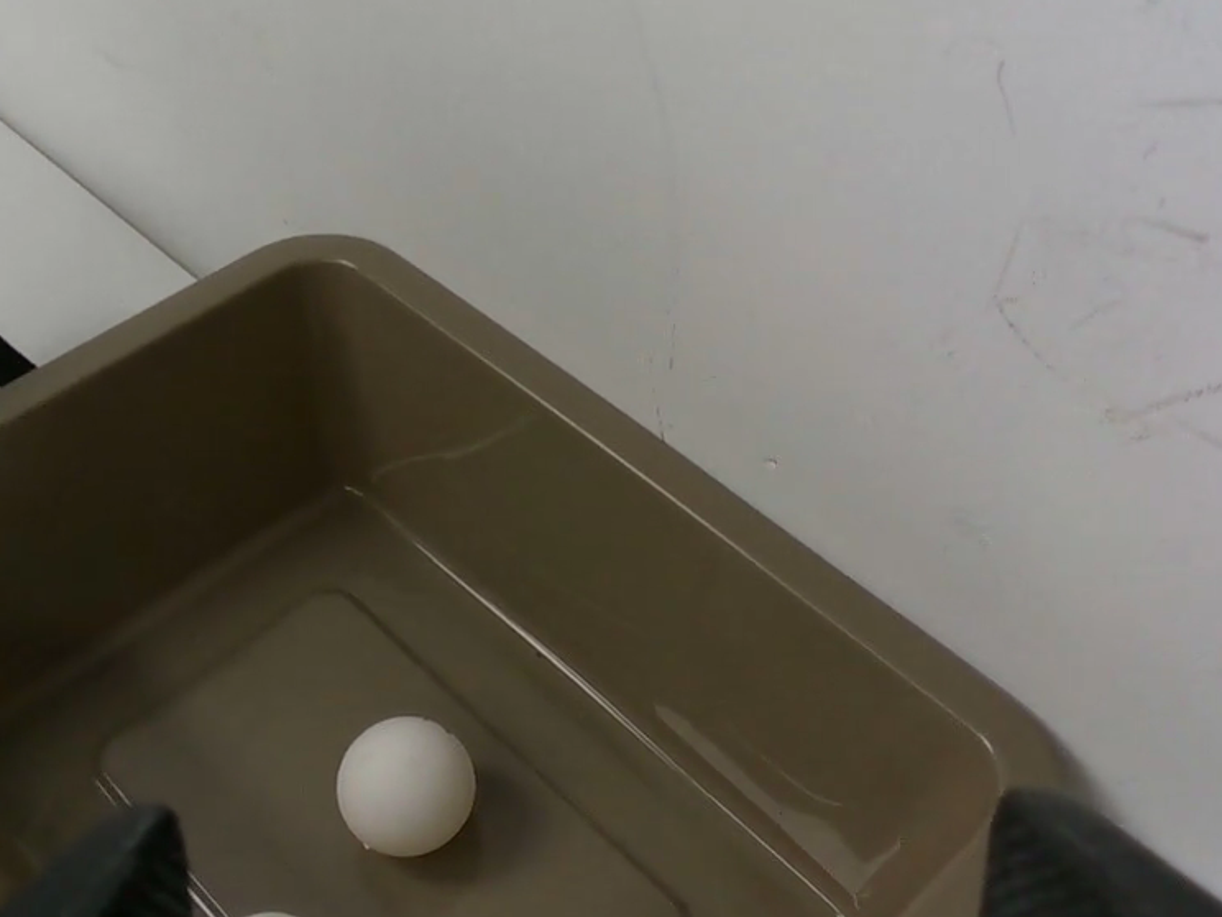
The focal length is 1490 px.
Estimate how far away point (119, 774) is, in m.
0.467
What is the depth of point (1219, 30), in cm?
23.9
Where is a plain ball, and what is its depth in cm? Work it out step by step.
Pixel: (408, 776)
Edges: (357, 738), (454, 836)
Size in the image = sqrt((454 - 357)^2 + (836 - 738)^2) = 138 px
Actual size: about 4.0 cm
Distance from the camera = focal length * actual size / size in the image = 1490 * 4.0 / 138 = 43.2 cm
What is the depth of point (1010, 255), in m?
0.296
